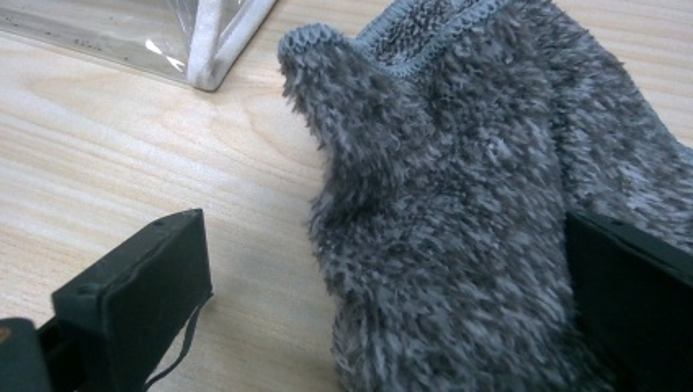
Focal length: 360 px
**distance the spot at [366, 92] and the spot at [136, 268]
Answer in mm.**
The distance separating the spot at [366, 92] and the spot at [136, 268] is roughly 57 mm.

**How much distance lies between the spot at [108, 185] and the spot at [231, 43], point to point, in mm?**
A straight line from the spot at [108, 185] to the spot at [231, 43] would be 74 mm long.

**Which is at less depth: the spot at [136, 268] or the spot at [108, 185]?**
Looking at the spot at [136, 268] and the spot at [108, 185], the camera sits closer to the spot at [136, 268].

